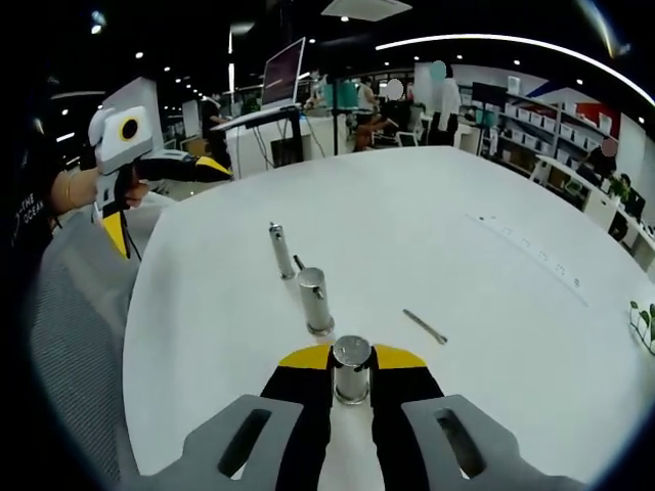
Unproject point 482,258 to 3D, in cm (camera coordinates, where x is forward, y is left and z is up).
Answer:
(25.4, -19.5, -1.2)

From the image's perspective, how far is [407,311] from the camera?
198 mm

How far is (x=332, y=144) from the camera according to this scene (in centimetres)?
193.3

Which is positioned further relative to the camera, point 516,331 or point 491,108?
point 491,108

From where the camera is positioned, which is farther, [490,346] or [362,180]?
[362,180]

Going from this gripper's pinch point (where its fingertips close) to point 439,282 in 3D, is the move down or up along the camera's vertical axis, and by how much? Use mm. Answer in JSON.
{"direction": "up", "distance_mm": 25}

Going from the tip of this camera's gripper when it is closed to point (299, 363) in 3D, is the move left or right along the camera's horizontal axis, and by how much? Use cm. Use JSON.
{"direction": "left", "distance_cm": 2.2}

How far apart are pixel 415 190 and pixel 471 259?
0.719 feet

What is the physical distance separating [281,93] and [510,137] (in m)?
4.83

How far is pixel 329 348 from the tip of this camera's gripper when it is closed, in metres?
0.03

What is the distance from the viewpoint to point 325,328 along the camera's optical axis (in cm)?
18.0

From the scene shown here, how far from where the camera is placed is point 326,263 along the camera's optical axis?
0.26 m

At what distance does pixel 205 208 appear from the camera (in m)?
0.41

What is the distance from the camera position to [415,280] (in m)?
0.23

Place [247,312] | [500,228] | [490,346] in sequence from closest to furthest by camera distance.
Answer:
[490,346] → [247,312] → [500,228]

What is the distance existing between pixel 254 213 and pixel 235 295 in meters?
0.19

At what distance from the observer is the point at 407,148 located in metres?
0.75

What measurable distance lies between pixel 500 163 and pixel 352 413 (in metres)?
4.83

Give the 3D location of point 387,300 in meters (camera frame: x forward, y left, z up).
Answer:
(0.211, -0.047, -0.051)

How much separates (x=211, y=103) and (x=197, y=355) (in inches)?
141.34

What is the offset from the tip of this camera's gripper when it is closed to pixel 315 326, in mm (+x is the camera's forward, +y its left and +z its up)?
(52, 26, -4)

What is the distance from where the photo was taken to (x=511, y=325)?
0.17 m

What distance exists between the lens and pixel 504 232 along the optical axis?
302mm

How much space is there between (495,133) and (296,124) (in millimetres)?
4183

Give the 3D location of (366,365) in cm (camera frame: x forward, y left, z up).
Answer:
(10.4, -1.4, -6.2)

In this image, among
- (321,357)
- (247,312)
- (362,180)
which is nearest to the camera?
(321,357)

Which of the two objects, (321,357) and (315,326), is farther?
(315,326)
